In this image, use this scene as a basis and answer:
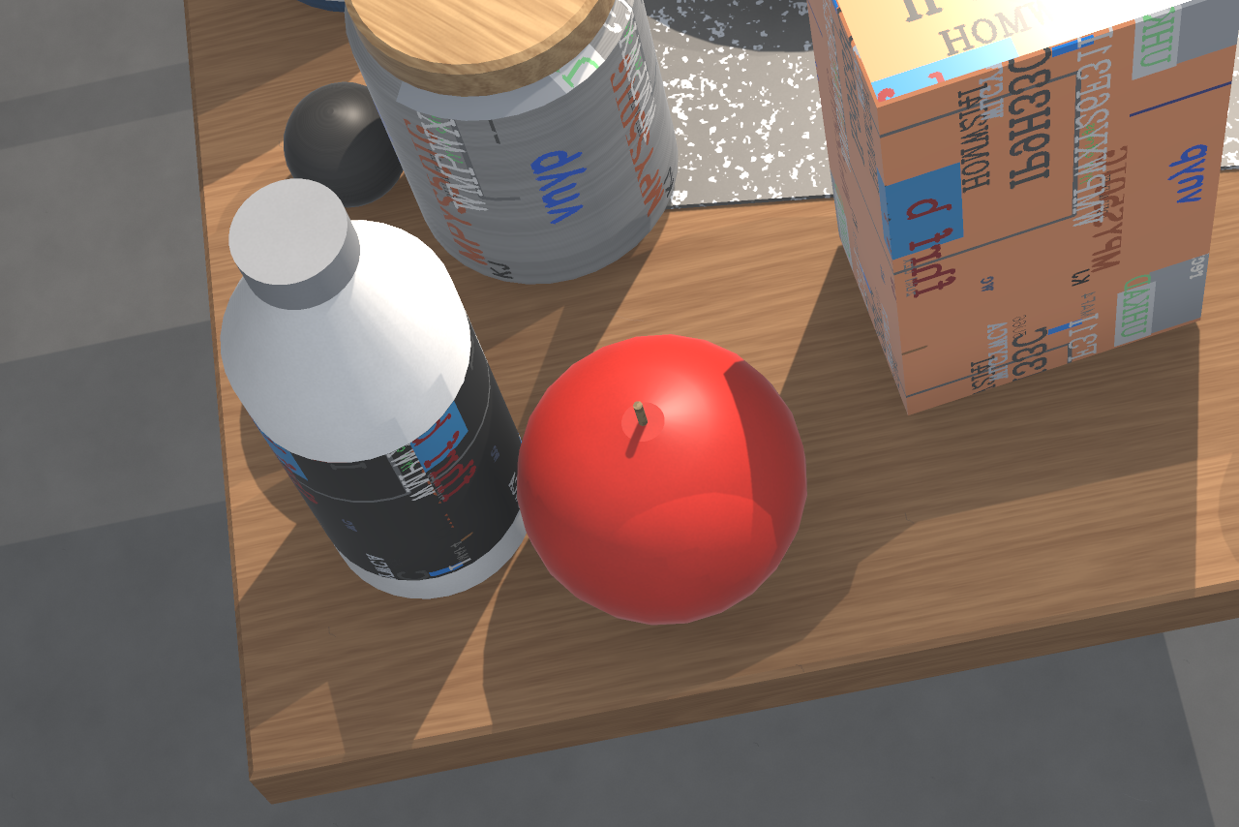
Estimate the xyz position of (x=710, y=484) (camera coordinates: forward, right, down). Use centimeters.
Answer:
(66.7, 2.5, 1.9)

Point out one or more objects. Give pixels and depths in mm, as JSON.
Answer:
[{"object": "bottle", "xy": [372, 391], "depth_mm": 634}]

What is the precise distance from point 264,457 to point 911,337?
0.684 ft

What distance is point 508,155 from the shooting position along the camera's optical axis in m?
0.706

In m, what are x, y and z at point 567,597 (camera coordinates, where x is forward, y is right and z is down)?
(0.735, -0.015, 0.054)

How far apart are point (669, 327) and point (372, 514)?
131 mm

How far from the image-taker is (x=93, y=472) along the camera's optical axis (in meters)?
1.592

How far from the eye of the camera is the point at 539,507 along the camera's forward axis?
68.4 centimetres

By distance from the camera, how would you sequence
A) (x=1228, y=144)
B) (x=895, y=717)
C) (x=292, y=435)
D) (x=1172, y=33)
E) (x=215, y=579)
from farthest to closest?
(x=215, y=579), (x=895, y=717), (x=1228, y=144), (x=292, y=435), (x=1172, y=33)

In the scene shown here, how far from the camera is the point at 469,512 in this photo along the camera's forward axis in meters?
0.704

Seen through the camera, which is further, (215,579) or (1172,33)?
(215,579)

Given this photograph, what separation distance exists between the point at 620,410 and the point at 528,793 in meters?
0.814

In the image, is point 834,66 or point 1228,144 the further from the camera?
point 1228,144

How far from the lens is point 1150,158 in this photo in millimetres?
648

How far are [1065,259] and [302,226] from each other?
0.214m

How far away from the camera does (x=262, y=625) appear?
74.6cm

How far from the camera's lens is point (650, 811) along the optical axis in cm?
144.0

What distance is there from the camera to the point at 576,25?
2.218 feet
